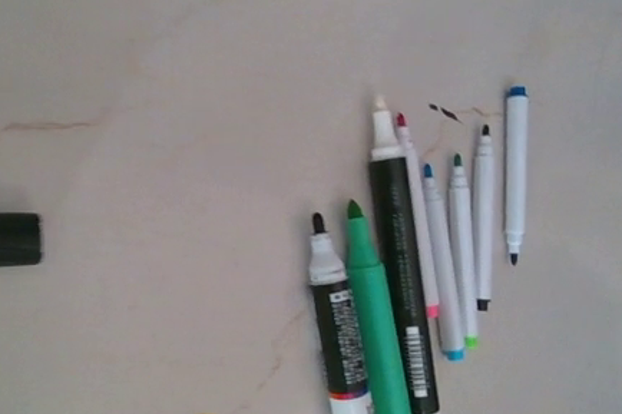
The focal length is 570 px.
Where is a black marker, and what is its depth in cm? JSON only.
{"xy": [390, 186], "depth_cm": 22.8}
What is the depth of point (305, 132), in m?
0.22
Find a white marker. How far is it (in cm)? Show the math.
Position in the image: (460, 195)
Opposite edges: (457, 154), (467, 348)
Size in the image = sqrt((467 - 457)**2 + (348 - 154)**2) = 194 px
Actual size ~ 9.0 cm
Depth = focal length * actual size / size in the image = 570 * 9.0 / 194 = 26.4 cm
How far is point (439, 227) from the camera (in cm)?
24.8
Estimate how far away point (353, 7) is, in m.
0.23
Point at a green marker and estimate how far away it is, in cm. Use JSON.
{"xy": [364, 267], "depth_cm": 22.0}
